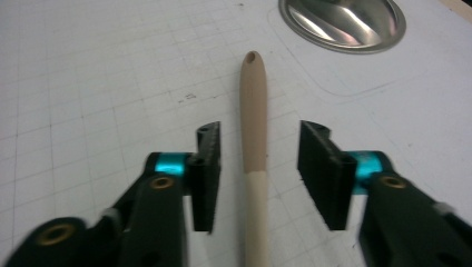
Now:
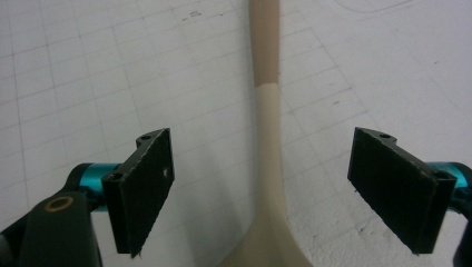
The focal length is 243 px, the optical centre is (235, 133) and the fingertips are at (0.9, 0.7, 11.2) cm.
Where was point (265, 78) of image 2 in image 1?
[254, 165]
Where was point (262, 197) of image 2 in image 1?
out of view
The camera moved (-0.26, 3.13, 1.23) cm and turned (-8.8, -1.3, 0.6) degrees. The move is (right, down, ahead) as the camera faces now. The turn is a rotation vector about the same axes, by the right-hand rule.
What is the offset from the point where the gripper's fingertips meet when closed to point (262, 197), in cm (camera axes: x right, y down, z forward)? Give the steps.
Match in image 1: out of view, so can't triangulate
Depth by eye ≈ 14.0 cm
Right of the camera = (x - centre x) · depth / focal length = (262 - 235) · 14.0 / 243 = 1.6 cm
Down from the camera = (y - centre y) · depth / focal length = (197 - 133) · 14.0 / 243 = 3.7 cm
Offset = (right, down, depth) - fingertips = (1.6, 3.7, 14.0) - (0.9, 0.7, 11.2) = (0.7, 3.0, 2.8) cm
Between the fingers? no
